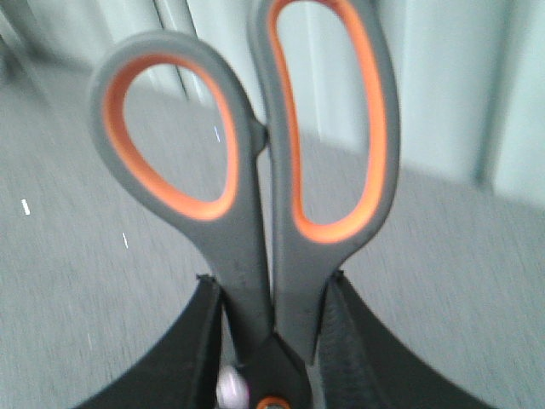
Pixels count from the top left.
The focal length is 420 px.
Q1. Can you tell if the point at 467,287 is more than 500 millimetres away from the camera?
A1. No

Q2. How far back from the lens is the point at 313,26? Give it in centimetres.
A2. ~47.4 centimetres

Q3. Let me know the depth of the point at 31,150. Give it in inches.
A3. ~27.8 inches

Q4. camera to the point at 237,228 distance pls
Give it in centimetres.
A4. ~10.7 centimetres

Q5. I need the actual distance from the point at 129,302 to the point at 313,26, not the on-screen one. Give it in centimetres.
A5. ~36.9 centimetres

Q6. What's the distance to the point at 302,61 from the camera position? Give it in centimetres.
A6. ~53.5 centimetres

